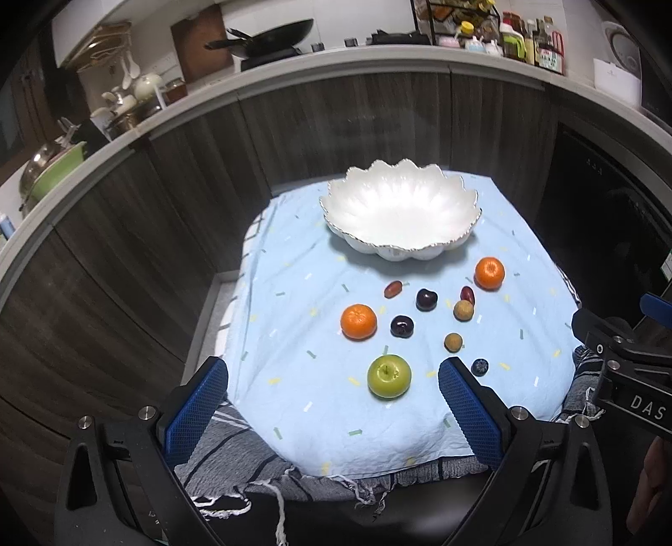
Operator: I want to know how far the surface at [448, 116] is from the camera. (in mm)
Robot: 577 mm
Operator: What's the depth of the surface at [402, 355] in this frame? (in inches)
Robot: 12.0 in
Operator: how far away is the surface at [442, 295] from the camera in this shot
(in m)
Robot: 0.353 m
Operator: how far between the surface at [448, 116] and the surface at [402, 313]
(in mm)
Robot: 625 mm
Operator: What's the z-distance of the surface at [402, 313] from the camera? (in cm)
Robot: 34.8 cm
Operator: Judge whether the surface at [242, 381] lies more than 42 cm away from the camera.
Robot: No
